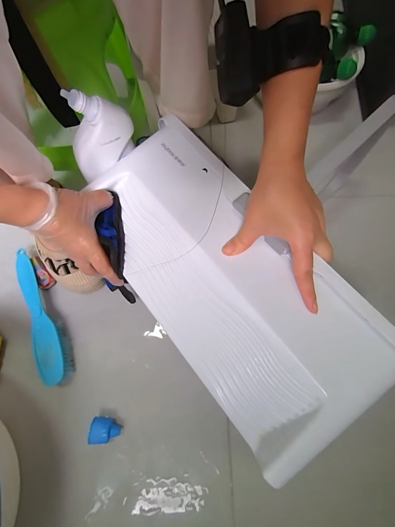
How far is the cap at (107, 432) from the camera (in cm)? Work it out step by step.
Opposite edges: (88, 430), (121, 429)
True span across the view ≈ 4.7 cm
Apparent span = √((121 − 88)² + (430 − 429)²) = 33 px
Focal length ≈ 250 px
Distance = focal length × true span / apparent span = 250 × 4.7 / 33 = 35.6 cm
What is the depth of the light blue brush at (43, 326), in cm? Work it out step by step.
Opposite edges: (23, 248), (52, 386)
True span across the view ≈ 22.8 cm
Apparent span = √((52 − 23)² + (386 − 248)²) = 141 px
Distance = focal length × true span / apparent span = 250 × 22.8 / 141 = 40.4 cm
